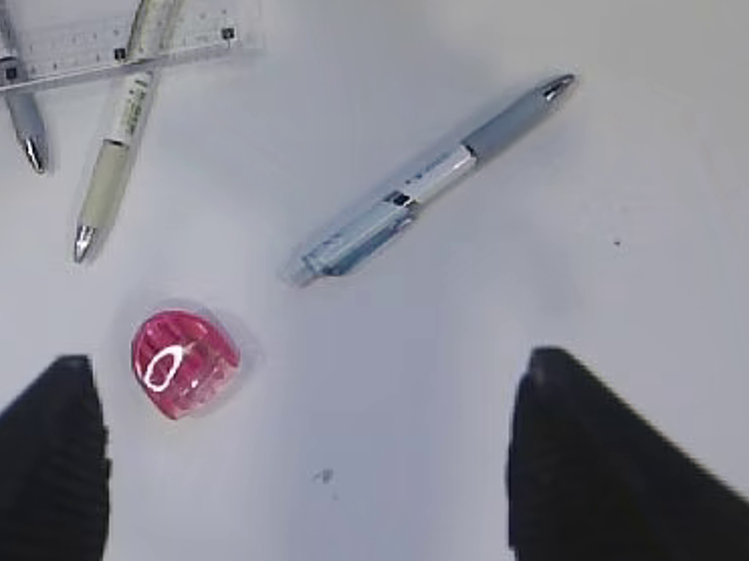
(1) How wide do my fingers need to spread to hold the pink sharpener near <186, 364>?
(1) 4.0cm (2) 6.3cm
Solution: 1
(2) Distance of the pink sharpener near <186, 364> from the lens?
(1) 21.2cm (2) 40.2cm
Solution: 2
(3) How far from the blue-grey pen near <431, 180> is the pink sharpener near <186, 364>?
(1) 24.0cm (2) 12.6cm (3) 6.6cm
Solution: 2
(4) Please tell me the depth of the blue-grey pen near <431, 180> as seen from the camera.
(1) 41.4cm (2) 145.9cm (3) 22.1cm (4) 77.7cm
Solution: 1
